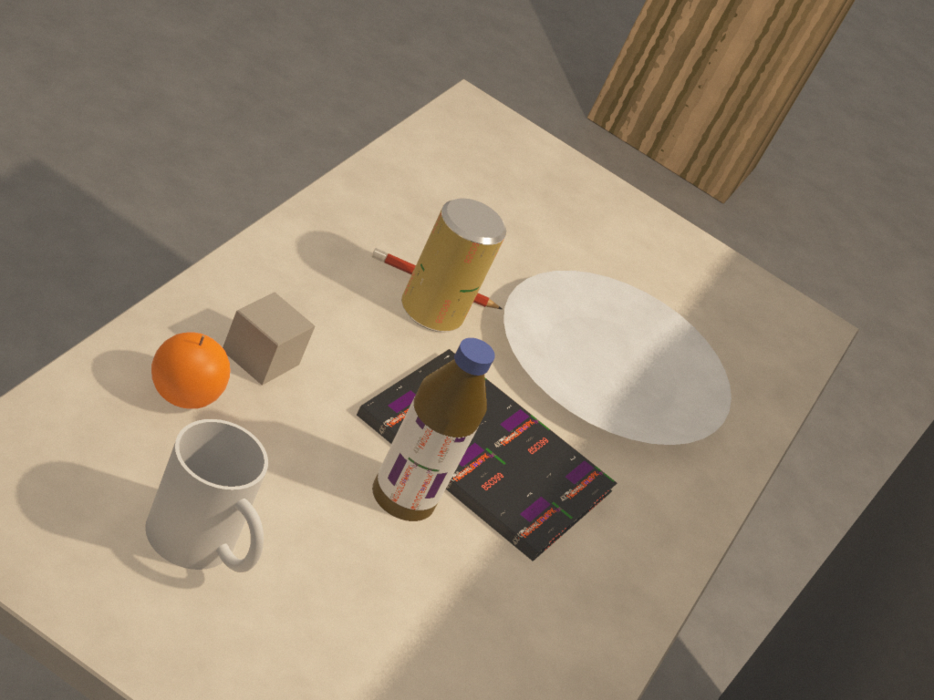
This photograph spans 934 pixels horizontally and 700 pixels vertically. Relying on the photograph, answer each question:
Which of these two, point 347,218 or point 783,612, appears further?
point 783,612

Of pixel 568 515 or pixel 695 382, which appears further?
pixel 695 382

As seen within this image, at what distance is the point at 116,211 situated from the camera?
2.531m

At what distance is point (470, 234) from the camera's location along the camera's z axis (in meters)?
1.508

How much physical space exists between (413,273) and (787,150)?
6.985 feet

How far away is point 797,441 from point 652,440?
4.139 ft

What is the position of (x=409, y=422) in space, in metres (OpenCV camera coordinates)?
(-0.048, 0.060, 1.331)

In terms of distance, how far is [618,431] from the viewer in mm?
1542

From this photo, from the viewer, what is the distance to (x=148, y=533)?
4.126ft

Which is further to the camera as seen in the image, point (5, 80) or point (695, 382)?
point (5, 80)

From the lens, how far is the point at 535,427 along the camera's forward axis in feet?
4.962

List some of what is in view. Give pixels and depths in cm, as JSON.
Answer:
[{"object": "bottle", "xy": [434, 434], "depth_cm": 131.4}, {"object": "plate", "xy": [617, 357], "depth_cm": 165.6}]

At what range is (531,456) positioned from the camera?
4.857ft

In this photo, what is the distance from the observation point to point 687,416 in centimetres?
161.5

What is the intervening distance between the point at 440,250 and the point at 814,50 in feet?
5.633

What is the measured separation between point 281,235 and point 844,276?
1.864m

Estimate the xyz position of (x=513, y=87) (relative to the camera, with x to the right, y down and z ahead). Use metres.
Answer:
(0.094, -0.535, 3.290)

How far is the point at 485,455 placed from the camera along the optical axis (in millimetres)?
1458
